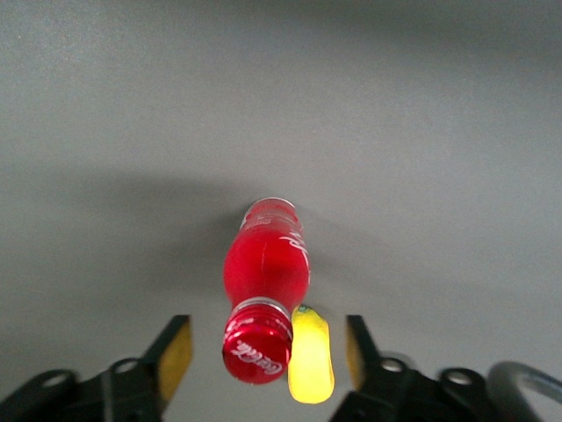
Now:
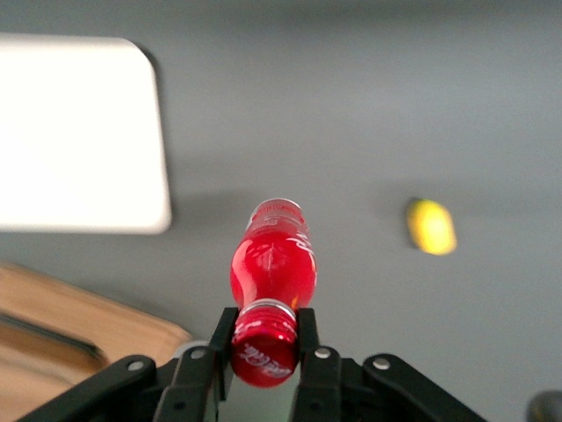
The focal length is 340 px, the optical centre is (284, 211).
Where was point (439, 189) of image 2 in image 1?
[317, 288]
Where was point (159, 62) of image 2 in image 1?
out of view
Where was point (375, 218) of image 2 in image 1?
[209, 313]
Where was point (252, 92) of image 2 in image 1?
[23, 58]
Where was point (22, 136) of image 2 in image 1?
out of view
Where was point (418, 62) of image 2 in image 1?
[305, 78]
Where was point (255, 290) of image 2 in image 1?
moved
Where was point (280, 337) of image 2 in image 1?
moved
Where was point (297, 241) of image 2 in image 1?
moved
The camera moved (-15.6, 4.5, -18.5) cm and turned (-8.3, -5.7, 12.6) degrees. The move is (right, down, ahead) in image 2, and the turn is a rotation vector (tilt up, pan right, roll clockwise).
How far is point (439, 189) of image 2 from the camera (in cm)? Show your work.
In image 1: (317, 288)
Lens distortion: small
Corrected for the turn = (317, 288) rotated by (8.3, 5.7, -12.6) degrees = (361, 226)
Shift in x = 361 - 439 = -78 px
Pixels from centre = 361 - 284 = 77 px
Depth = (focal length · move right - pixels from centre · move ahead) / shift = (340 · (-15.6) - 77 · (-18.5)) / (-78) = (-5304 - (-1424.5)) / (-78) = -3879.5 / (-78) = 49.7 cm
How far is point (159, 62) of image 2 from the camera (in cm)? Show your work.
In image 1: out of view, so can't triangulate
Estimated depth ≈ 43.1 cm
